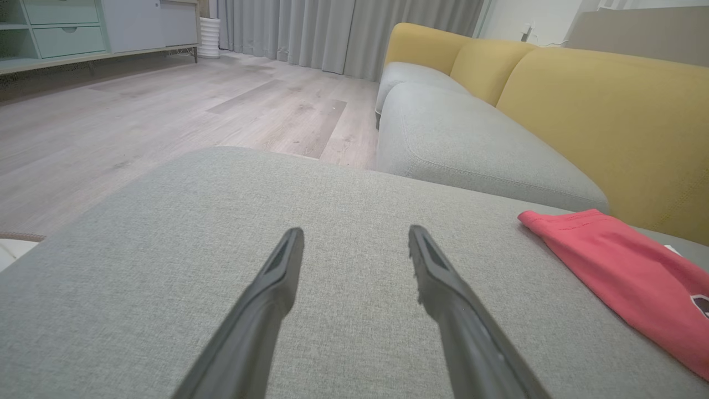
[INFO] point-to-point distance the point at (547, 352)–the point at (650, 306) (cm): 11
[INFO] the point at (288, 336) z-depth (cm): 19
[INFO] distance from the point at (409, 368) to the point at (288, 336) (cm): 9
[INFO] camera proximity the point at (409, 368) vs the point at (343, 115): point at (409, 368)
